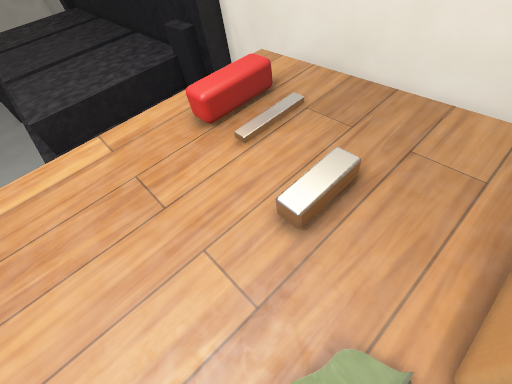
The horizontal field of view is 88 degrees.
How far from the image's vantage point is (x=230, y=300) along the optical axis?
407 mm

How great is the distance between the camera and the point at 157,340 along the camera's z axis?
384 millimetres

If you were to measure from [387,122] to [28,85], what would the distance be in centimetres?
181.8

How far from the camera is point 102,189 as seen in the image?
609 millimetres

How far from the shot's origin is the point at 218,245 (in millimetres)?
473

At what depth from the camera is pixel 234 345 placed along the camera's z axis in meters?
0.367

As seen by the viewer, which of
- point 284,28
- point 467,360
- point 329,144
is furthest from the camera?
point 284,28

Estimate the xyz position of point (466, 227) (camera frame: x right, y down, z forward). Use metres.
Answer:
(0.342, 0.058, 0.432)

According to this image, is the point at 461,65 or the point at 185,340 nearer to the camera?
the point at 185,340

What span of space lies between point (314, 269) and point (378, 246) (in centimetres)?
11.2

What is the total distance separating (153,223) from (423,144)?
0.583 meters

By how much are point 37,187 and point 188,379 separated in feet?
1.936

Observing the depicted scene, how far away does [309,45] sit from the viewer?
1.014 m

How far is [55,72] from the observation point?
153.4cm

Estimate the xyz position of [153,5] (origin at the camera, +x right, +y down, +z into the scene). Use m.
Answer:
(-0.563, -1.024, 1.461)

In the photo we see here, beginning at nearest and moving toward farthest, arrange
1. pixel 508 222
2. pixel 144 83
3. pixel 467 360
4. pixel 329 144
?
pixel 467 360
pixel 508 222
pixel 329 144
pixel 144 83

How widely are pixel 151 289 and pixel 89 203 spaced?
280 mm

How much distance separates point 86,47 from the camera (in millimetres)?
1750

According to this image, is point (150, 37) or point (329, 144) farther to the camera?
point (150, 37)

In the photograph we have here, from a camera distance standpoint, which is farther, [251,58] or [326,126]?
[251,58]

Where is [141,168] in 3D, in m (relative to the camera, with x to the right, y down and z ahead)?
(-0.275, -0.056, 0.639)

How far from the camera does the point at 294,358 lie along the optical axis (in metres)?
0.347
